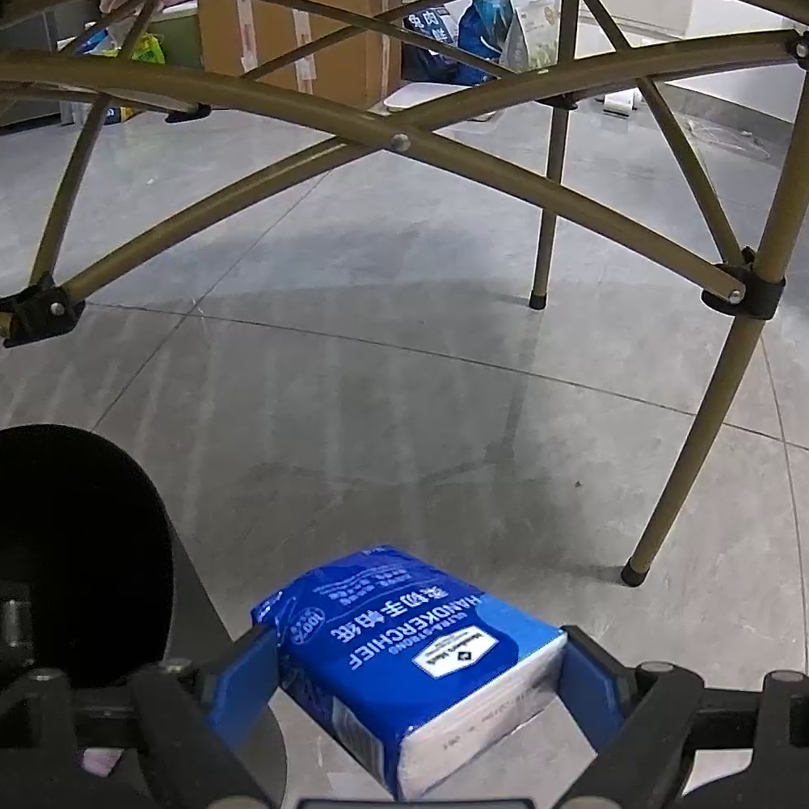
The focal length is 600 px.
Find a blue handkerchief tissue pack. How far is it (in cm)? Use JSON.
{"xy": [408, 656], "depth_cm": 12.2}
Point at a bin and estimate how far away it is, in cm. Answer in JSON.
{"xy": [12, 543], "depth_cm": 30.6}
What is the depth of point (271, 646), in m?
0.126
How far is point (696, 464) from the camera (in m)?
0.397
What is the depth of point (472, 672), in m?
0.116
